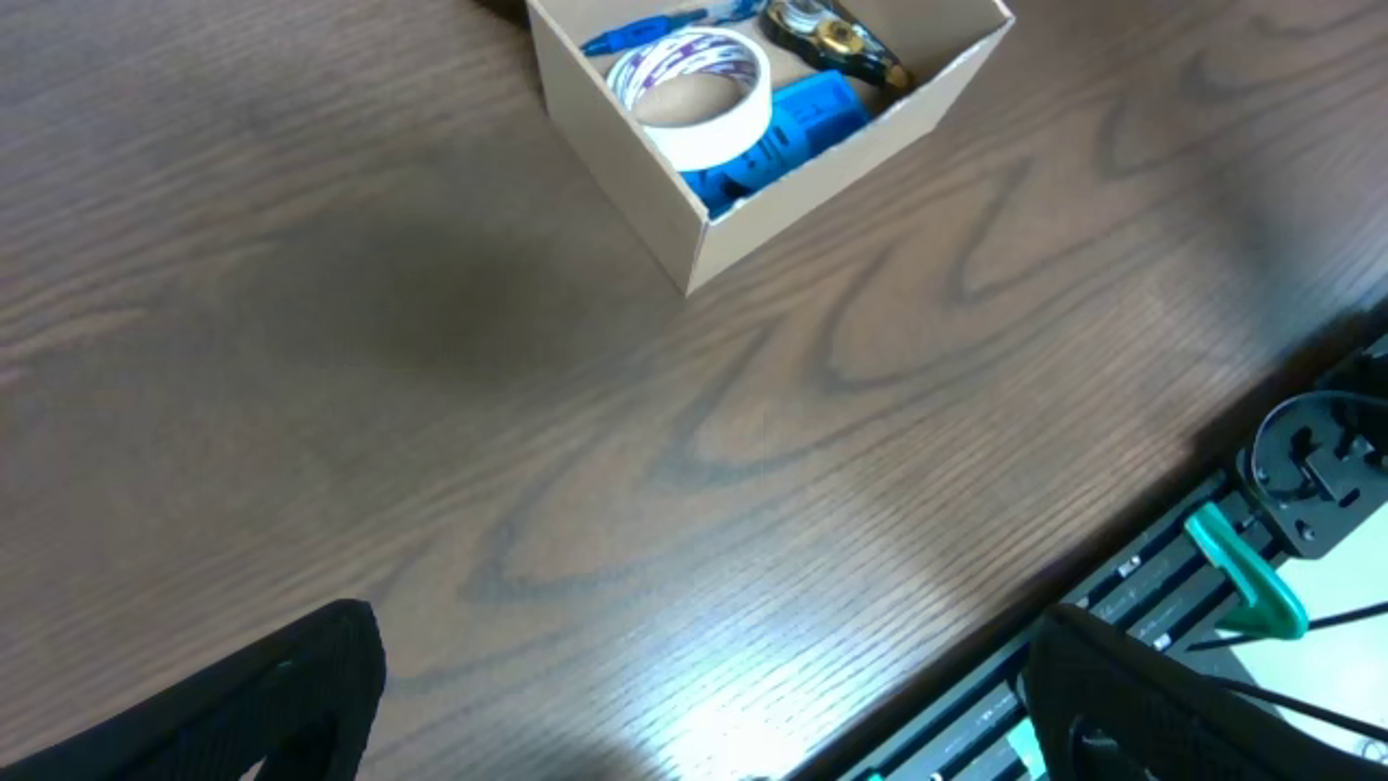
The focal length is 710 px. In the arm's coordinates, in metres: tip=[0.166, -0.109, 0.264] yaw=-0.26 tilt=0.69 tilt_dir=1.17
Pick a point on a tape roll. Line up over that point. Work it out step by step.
Tape roll: at (701, 50)
Spot straight below the gripper: (639, 575)
Error right in the image ≈ 0.026 m
Error up in the image ≈ 0.290 m
Image right, in the arm's axes = (cos(yaw), sin(yaw)) = (cos(-0.26), sin(-0.26)) = (0.966, -0.257)
Image up, in the arm's axes = (-sin(yaw), cos(yaw)) = (0.257, 0.966)
Move = error right · image right + error up · image up = 0.026 · (0.966, -0.257) + 0.290 · (0.257, 0.966) = (0.100, 0.273) m
Goal = tip + move = (0.166, -0.109) + (0.100, 0.273) = (0.266, 0.164) m
Distance to move = √(0.100² + 0.273²) = 0.291 m
Lined up already (within 0.02 m)? 0.291 ≥ 0.02, so no
